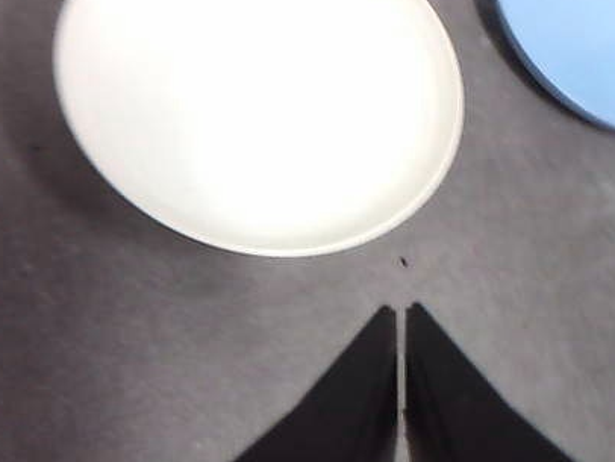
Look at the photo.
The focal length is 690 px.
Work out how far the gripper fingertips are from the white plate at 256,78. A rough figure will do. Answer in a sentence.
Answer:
Measured at the fingertips, my distance to the white plate at 256,78 is 27 cm.
